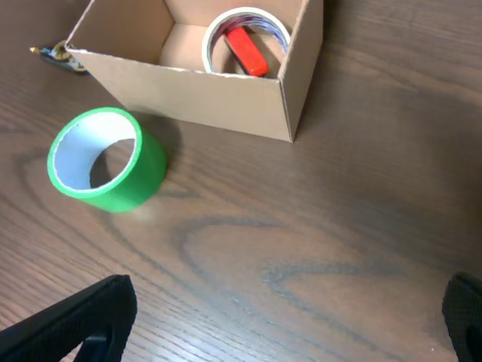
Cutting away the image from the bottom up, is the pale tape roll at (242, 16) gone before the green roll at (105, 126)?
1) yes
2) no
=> 2) no
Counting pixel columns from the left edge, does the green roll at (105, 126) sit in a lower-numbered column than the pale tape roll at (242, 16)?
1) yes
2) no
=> 1) yes
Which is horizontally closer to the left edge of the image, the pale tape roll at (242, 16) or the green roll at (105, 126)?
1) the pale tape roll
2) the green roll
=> 2) the green roll
